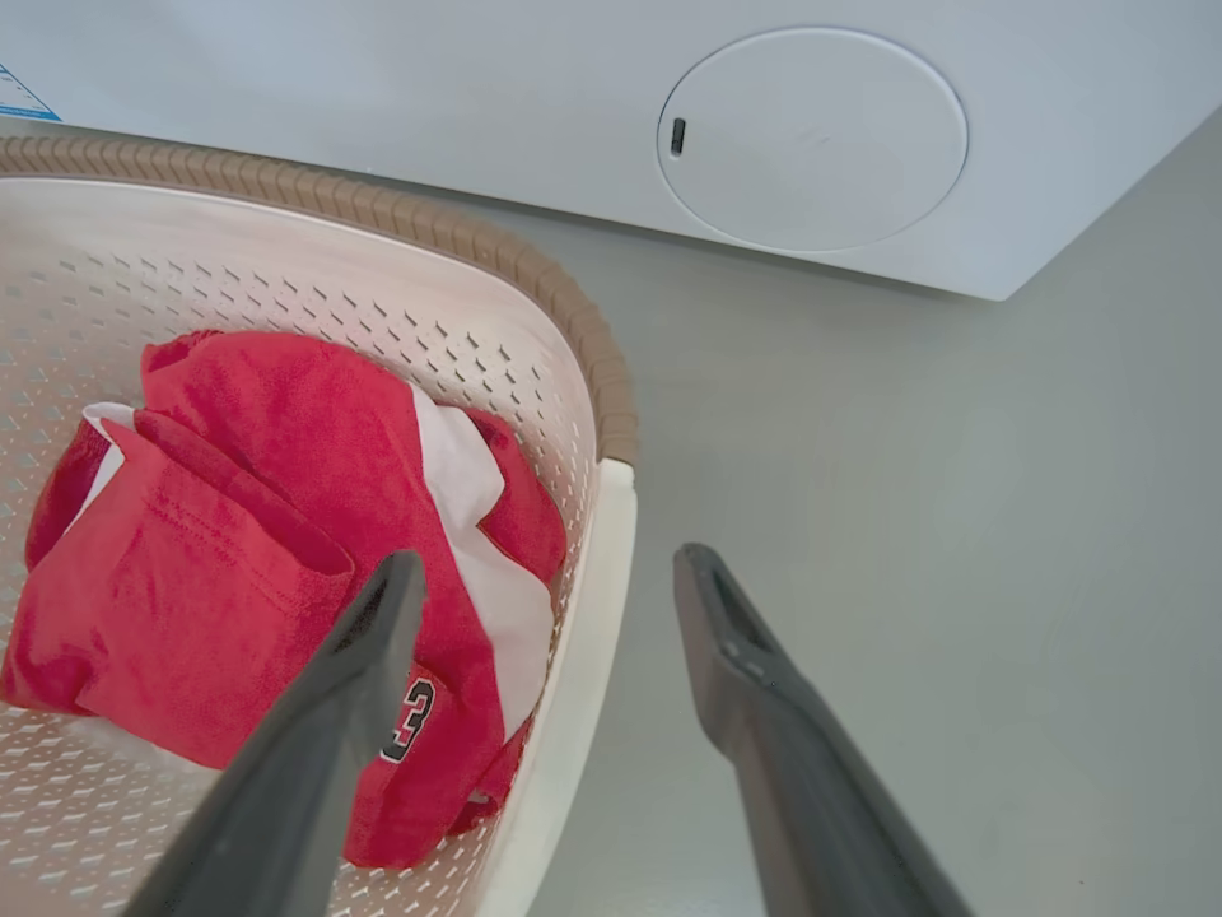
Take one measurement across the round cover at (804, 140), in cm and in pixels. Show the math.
True size ≈ 10.6 cm
Edge pixels: (657, 140), (966, 140)
Apparent size = 966 - 657 = 309 px
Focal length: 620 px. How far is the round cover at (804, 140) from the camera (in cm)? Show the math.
Distance = focal length * true size / apparent size = 620 * 10.6 / 309 = 21.3 cm
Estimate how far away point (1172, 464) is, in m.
0.27
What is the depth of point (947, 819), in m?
0.25
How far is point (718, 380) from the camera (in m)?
0.31
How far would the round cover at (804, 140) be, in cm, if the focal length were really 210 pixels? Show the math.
Distance = focal length * true size / apparent size = 210 * 10.6 / 309 = 7.2 cm
